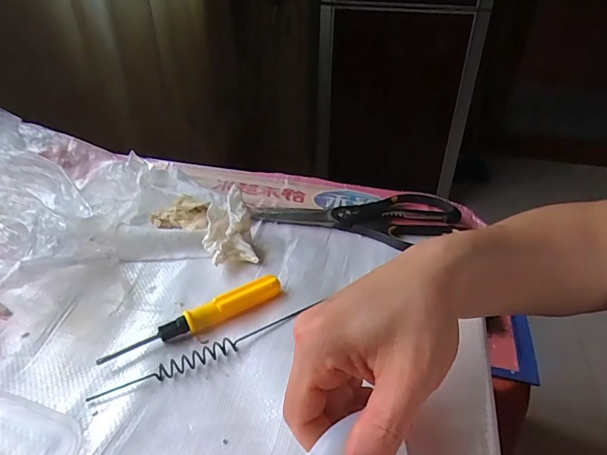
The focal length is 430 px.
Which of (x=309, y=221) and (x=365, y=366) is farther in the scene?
(x=309, y=221)

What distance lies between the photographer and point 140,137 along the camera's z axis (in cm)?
123.2

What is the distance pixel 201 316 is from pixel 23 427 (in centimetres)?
12.8

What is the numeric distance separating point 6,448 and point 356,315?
0.23 meters

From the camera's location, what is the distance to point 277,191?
1.661 feet

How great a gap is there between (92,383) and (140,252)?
0.456ft

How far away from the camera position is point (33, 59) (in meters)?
1.11

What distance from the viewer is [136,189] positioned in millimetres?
470

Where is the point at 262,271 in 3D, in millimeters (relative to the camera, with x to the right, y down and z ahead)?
(-38, 40, 394)

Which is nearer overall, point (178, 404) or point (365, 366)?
point (365, 366)

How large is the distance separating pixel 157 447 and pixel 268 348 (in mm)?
96

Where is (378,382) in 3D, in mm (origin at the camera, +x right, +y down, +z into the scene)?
(37, 75, 209)

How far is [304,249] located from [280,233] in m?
0.04

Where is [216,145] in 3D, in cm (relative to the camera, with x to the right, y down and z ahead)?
(-33.5, -31.3, 165.5)

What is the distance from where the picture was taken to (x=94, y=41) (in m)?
1.03

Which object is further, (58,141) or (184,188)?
(58,141)

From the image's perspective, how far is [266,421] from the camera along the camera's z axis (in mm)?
277

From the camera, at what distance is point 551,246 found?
0.29 metres

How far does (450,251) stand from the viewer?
0.25m

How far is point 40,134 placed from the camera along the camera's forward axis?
0.53 metres

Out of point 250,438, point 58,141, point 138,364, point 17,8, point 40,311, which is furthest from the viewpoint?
point 17,8

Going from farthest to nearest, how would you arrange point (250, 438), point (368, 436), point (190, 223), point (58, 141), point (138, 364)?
point (58, 141) > point (190, 223) > point (138, 364) > point (250, 438) > point (368, 436)

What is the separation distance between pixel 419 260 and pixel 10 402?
276 millimetres
